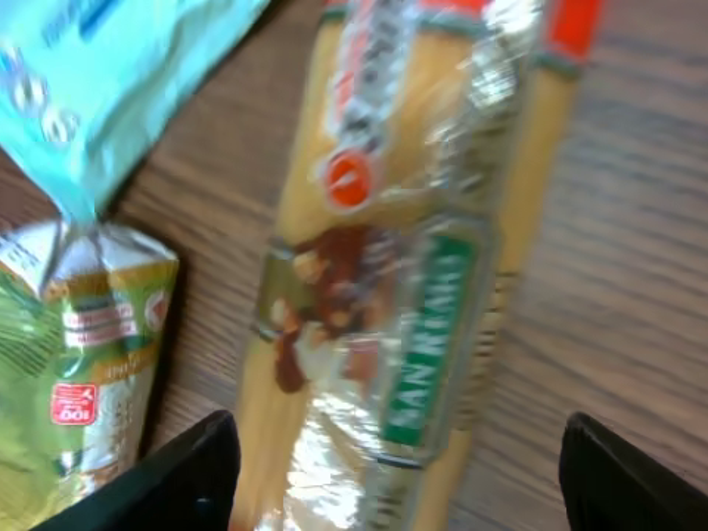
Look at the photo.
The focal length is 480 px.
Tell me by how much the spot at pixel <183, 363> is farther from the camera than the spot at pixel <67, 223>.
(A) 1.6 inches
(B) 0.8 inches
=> A
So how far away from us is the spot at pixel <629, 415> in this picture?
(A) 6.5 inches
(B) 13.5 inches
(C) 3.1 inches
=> A
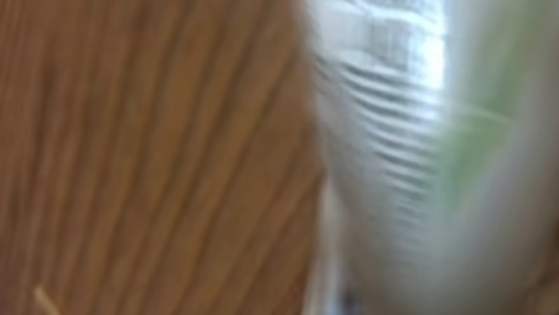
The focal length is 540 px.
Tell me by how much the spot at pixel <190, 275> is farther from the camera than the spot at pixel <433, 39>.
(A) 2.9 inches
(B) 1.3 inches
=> A
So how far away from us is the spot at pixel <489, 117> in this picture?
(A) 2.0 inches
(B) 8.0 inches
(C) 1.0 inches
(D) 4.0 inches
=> D
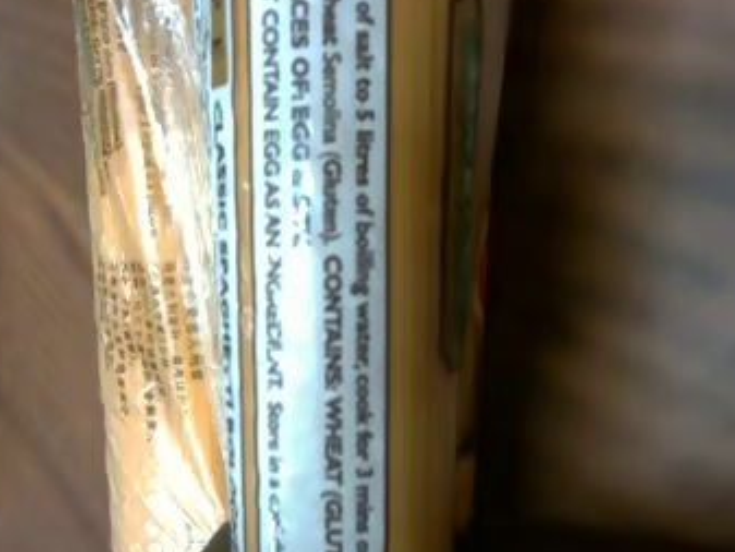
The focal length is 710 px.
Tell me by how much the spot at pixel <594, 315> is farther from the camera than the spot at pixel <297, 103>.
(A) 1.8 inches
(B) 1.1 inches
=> B
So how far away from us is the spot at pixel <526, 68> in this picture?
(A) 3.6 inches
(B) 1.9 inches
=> A
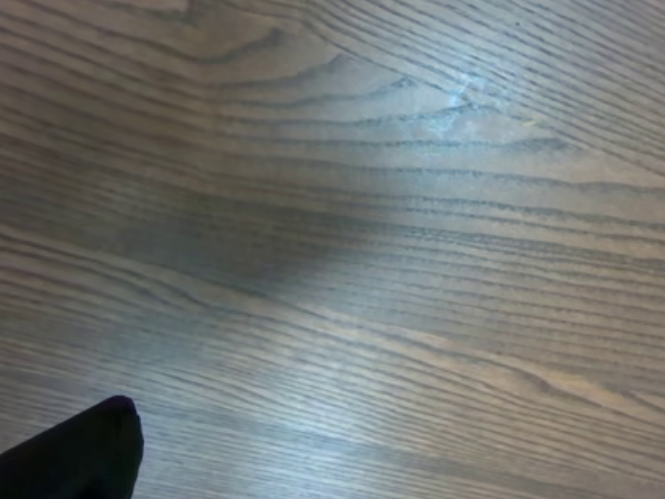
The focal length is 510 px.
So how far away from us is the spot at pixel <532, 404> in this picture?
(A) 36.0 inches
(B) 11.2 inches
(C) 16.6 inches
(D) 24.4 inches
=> B
